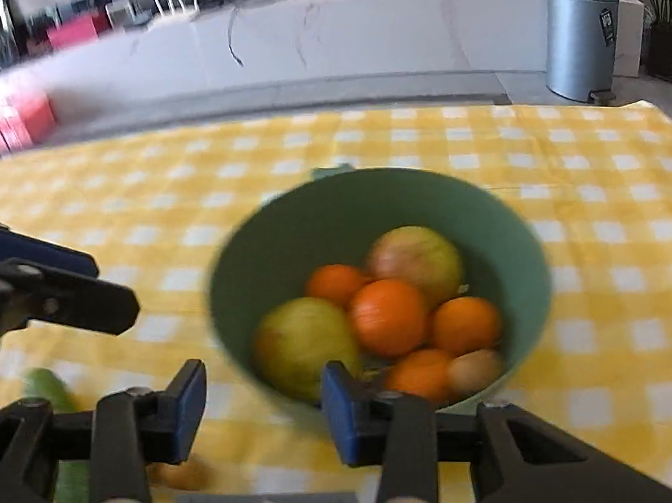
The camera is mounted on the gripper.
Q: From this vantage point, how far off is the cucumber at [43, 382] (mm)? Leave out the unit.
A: 303
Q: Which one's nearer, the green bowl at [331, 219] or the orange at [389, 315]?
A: orange
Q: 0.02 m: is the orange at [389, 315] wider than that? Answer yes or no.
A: yes
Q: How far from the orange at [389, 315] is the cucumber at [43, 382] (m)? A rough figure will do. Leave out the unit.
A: 0.23
